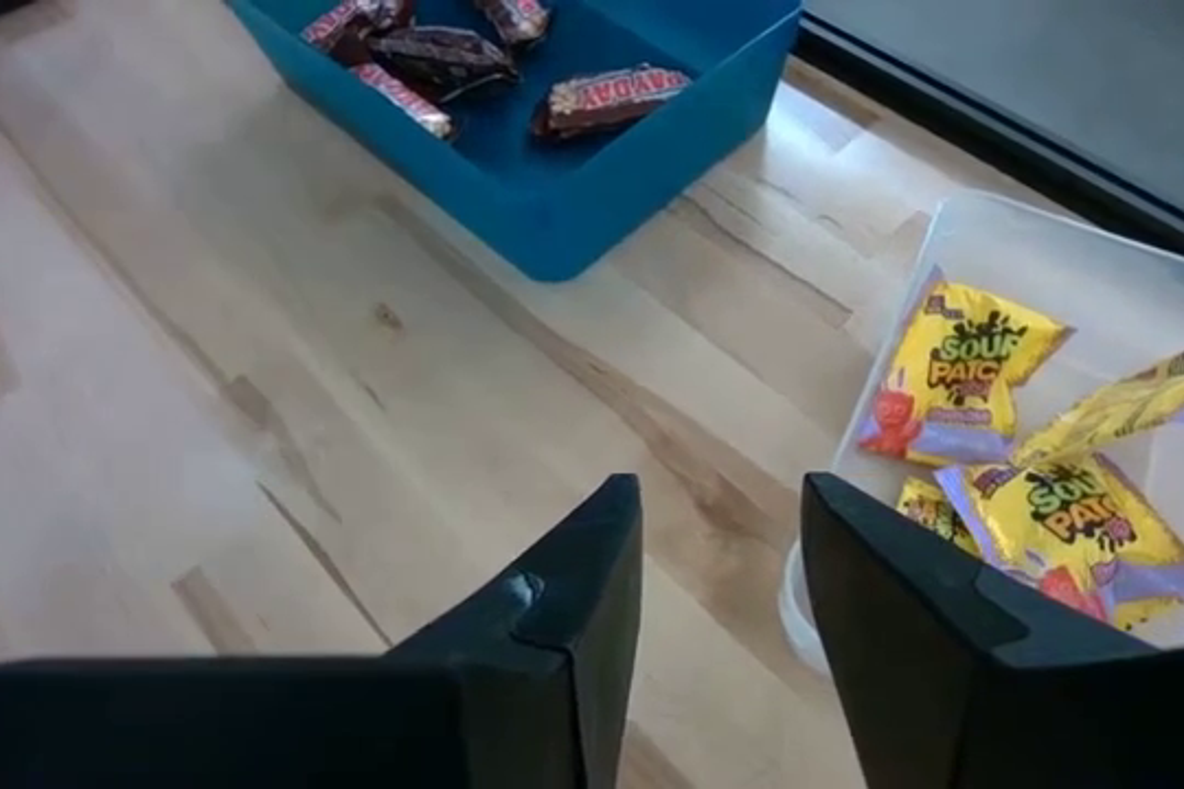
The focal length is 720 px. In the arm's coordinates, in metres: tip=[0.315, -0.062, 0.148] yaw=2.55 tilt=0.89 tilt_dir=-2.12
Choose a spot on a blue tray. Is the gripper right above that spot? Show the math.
Blue tray: at (551, 200)
Where the gripper would land: (727, 679)
Gap right in the image ~ -0.063 m
Gap up in the image ~ 0.166 m
Image right, in the arm's axes = (cos(yaw), sin(yaw)) = (cos(2.55), sin(2.55)) = (-0.830, 0.558)
Image up, in the arm's axes = (-sin(yaw), cos(yaw)) = (-0.558, -0.830)
Move = gap right * image right + gap up * image up = -0.063 * (-0.830, 0.558) + 0.166 * (-0.558, -0.830) = (-0.040, -0.173) m
Goal = tip + move = (0.315, -0.062) + (-0.040, -0.173) = (0.275, -0.235) m
Distance to move = sqrt((-0.040)**2 + (-0.173)**2) = 0.178 m
Lined up (within 0.02 m)? 0.178 >= 0.02, so no
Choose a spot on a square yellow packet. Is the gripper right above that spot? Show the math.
Square yellow packet: at (978, 340)
Where the gripper would land: (727, 679)
Gap right in the image ~ 0.104 m
Gap up in the image ~ 0.122 m
Image right, in the arm's axes = (cos(yaw), sin(yaw)) = (cos(2.55), sin(2.55)) = (-0.830, 0.558)
Image up, in the arm's axes = (-sin(yaw), cos(yaw)) = (-0.558, -0.830)
Move = gap right * image right + gap up * image up = 0.104 * (-0.830, 0.558) + 0.122 * (-0.558, -0.830) = (-0.154, -0.043) m
Goal = tip + move = (0.315, -0.062) + (-0.154, -0.043) = (0.161, -0.105) m
Distance to move = sqrt((-0.154)**2 + (-0.043)**2) = 0.160 m
Lined up (within 0.02 m)? 0.160 >= 0.02, so no
